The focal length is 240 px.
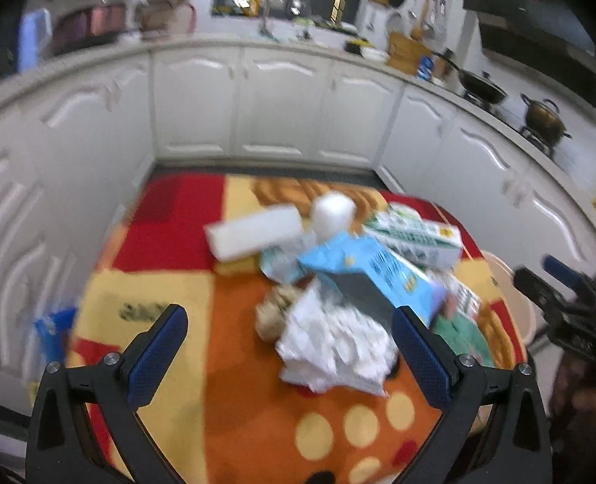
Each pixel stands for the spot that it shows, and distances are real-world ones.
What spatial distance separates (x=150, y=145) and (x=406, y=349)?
1.416 metres

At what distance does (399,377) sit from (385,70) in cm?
142.6

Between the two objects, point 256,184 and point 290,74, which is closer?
point 256,184

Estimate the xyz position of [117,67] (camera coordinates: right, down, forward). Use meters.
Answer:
(-0.629, -0.620, 0.505)

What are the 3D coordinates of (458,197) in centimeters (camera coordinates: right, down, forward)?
(71.2, -19.4, 89.7)

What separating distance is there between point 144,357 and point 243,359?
13.2cm

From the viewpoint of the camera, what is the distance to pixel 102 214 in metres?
0.624

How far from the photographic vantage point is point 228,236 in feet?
0.685

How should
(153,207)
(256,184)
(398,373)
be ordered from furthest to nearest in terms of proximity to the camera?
1. (256,184)
2. (153,207)
3. (398,373)

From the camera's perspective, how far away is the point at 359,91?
1144 millimetres

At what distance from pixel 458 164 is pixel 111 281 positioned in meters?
1.198

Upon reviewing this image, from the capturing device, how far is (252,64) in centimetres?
94.2

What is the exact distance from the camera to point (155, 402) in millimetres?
135

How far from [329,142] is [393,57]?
786 millimetres

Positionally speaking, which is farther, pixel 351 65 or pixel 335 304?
pixel 351 65

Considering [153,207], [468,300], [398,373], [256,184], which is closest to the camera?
[398,373]

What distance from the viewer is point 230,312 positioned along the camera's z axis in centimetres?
21.0

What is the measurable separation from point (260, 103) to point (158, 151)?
0.632 m

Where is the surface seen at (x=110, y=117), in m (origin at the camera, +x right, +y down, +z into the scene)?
(-0.646, -0.437, 0.571)

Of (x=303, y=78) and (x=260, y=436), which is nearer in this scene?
(x=260, y=436)

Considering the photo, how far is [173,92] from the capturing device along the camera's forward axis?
3.097ft

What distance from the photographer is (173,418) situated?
0.430 feet

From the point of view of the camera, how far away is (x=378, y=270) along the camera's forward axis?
17.8cm
